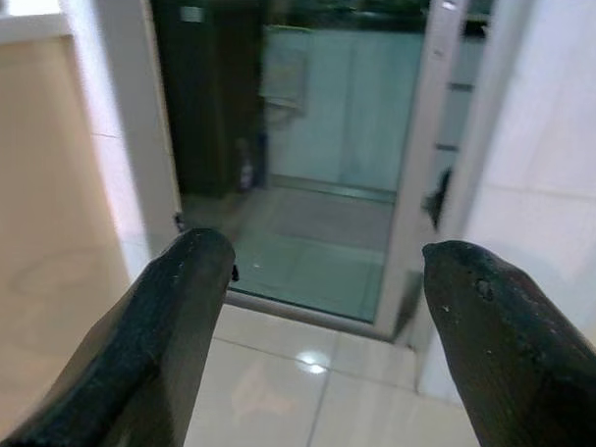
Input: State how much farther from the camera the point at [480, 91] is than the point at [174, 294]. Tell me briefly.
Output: 0.611 meters.
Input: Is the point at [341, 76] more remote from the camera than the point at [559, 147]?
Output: yes
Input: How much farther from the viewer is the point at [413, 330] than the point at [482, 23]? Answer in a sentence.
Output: The point at [413, 330] is farther by 0.365 meters.
